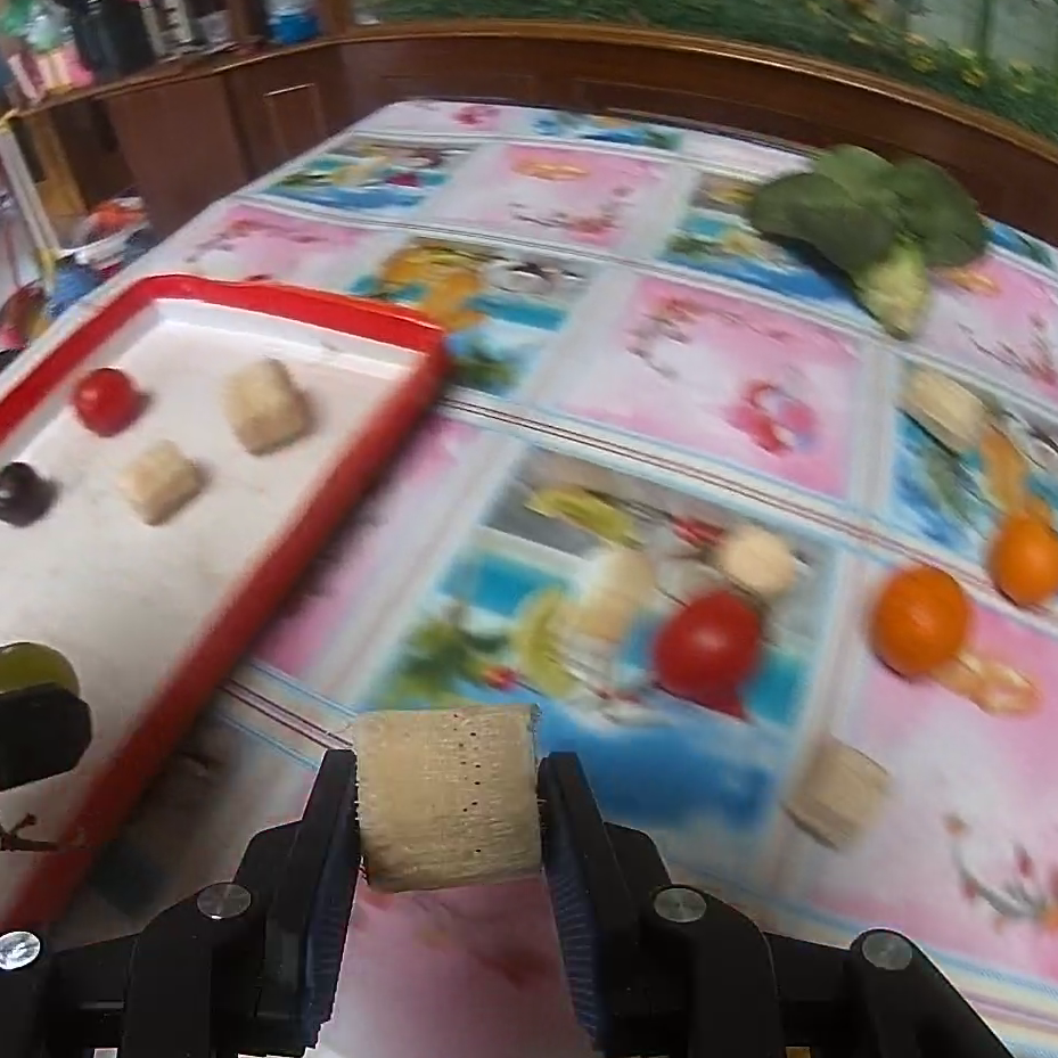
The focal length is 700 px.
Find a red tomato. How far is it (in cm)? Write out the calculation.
Location: (707, 640)
Edges: (689, 699), (728, 588)
Apparent span = sqrt((728 - 689)^2 + (699 - 588)^2) = 118 px
Real span ≈ 3.3 cm
Distance from the camera = focal length * real span / apparent span = 700 * 3.3 / 118 = 19.6 cm
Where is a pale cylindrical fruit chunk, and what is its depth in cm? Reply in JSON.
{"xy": [445, 795], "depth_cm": 10.4}
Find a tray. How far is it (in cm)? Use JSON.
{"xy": [267, 293], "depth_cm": 30.5}
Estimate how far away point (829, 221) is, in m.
0.290
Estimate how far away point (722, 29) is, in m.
0.799
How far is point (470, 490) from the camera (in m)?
0.253
